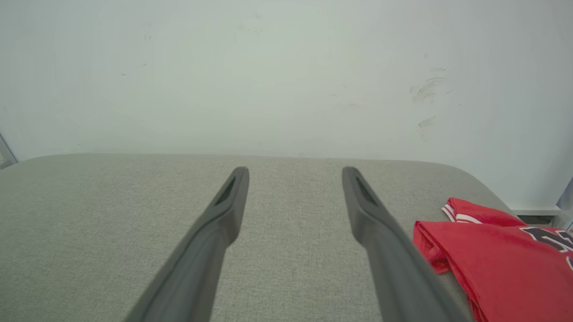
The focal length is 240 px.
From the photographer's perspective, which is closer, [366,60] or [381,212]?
[381,212]

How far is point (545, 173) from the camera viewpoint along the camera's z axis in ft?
2.186

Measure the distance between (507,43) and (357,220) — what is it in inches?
29.07

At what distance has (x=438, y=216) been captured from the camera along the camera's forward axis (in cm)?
34.5

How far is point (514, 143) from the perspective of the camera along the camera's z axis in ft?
2.087

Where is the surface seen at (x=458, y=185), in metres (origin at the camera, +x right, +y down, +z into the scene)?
(0.317, 0.045, 0.421)

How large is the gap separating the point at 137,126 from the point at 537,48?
3.671 ft

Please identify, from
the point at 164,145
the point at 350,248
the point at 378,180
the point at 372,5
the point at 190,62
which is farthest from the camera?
the point at 164,145

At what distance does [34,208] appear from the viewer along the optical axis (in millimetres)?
390

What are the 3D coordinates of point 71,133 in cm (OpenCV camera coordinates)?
(-73.9, -9.3, 80.7)

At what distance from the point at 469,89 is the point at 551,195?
1.637 feet

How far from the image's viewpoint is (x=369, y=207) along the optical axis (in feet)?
0.265

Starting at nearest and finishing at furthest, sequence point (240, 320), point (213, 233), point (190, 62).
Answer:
point (213, 233) → point (240, 320) → point (190, 62)

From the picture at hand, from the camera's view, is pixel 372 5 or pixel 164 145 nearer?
pixel 372 5

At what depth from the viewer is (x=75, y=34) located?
645mm

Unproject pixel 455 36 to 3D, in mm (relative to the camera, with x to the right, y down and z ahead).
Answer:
(404, -298, 537)

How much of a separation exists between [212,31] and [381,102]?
0.483m

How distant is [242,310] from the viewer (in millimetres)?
238

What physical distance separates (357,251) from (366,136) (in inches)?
18.07

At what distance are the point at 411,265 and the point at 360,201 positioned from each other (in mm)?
27

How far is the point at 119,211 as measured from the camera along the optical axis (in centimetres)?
37.3

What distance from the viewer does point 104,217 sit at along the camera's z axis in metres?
0.360
